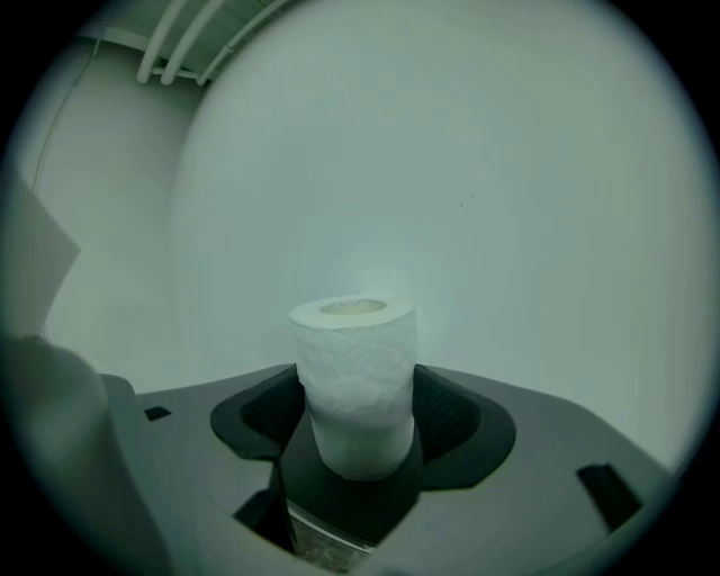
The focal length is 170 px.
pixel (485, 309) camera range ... 9.8 cm
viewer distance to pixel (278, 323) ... 15.0 cm
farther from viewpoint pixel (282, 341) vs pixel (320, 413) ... Pixel (282, 341)
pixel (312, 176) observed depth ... 13.3 cm
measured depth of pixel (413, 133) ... 10.5 cm
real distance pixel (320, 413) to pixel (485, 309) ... 11.6 cm
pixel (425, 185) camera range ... 10.6 cm
